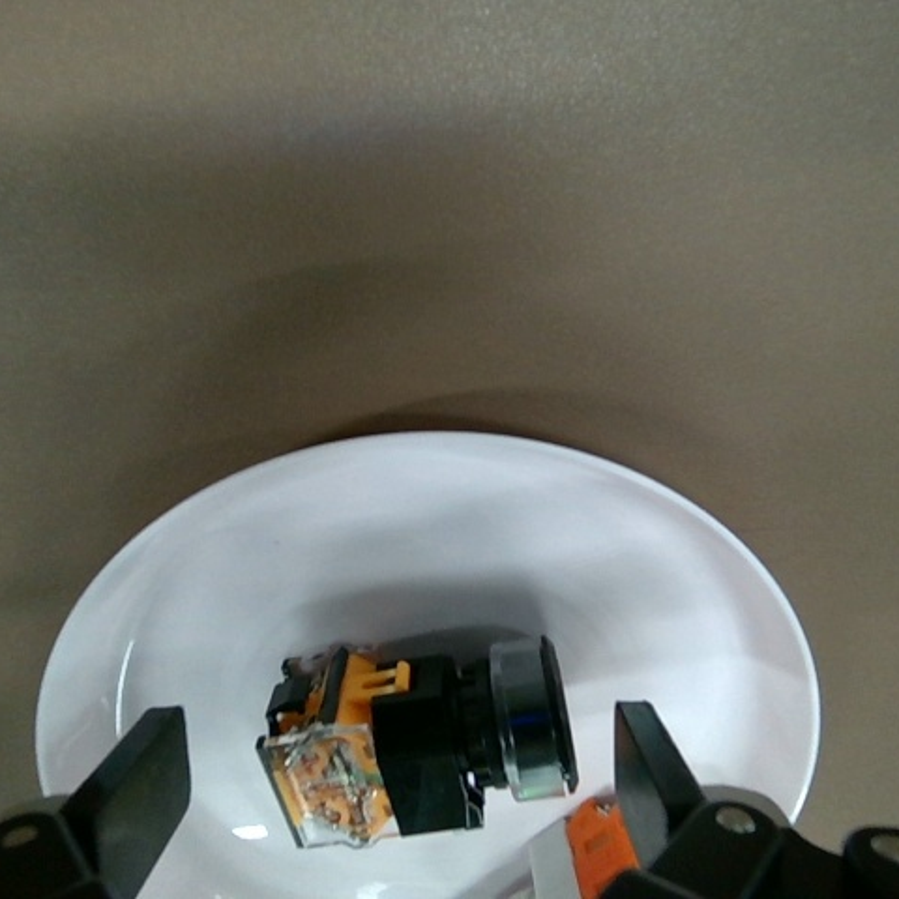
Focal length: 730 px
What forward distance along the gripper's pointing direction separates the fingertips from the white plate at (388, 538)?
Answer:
Looking down the gripper's axis, the fingertips are behind the white plate at (388, 538) by 0.6 centimeters.
